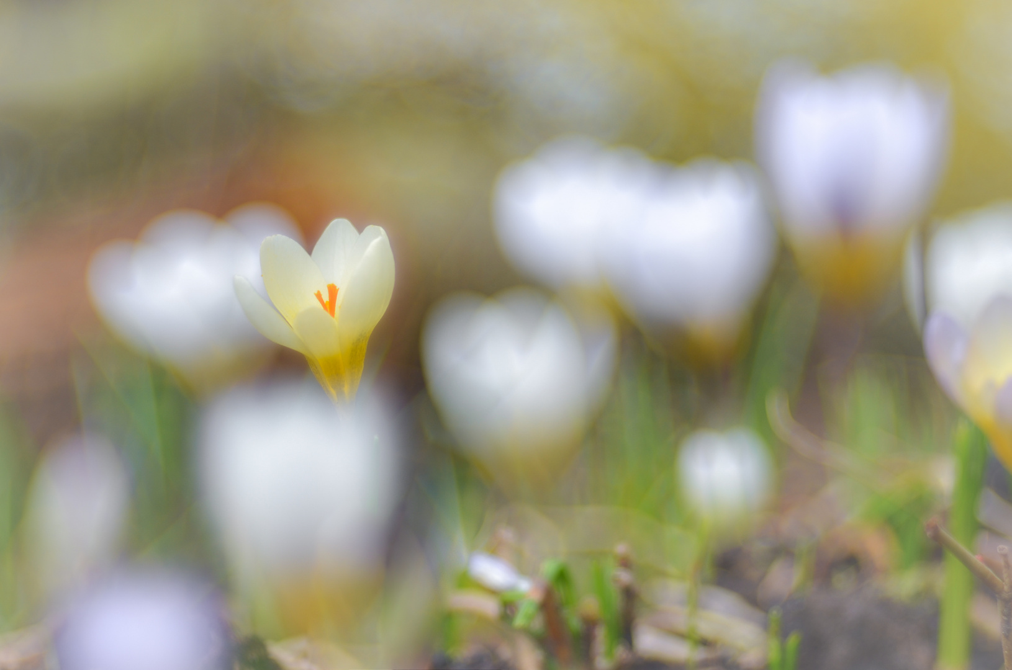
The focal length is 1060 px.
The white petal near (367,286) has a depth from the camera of 20.3 cm.
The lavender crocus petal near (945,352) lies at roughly 22.2 cm from the camera.
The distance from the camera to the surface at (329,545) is 26.9 cm.
